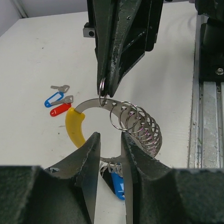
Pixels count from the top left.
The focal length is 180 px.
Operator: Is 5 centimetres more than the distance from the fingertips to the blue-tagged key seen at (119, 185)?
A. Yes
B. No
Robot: B. No
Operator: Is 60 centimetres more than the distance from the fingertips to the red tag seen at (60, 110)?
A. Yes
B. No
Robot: A. Yes
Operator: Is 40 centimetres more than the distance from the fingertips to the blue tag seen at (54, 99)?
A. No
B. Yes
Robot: B. Yes
